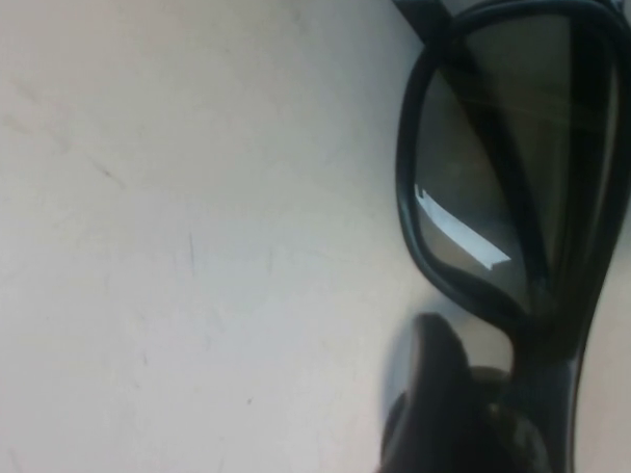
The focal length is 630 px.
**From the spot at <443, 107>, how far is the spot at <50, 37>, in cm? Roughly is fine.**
~9 centimeters.

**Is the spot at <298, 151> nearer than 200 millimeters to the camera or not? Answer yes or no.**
Yes.

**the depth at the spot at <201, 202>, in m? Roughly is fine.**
~0.16 meters.

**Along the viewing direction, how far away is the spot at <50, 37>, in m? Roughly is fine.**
~0.15 meters.

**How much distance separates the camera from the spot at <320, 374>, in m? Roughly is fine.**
~0.17 meters.

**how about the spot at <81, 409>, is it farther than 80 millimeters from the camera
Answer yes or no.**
Yes.

